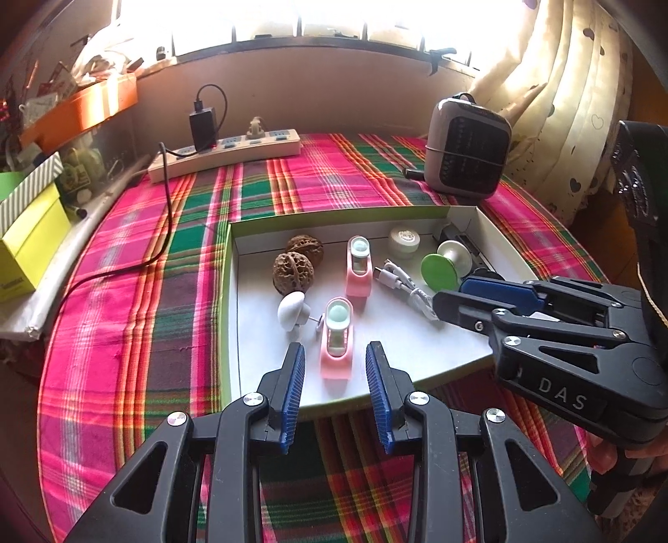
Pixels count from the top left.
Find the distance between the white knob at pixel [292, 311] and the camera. 15.1 cm
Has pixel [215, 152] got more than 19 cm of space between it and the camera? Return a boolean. true
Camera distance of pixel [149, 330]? 15.8 cm
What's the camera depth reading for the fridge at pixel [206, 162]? I can't tell, because I don't see any fridge.
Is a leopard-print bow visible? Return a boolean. false
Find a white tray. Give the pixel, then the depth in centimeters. [417, 354], 16.1 cm
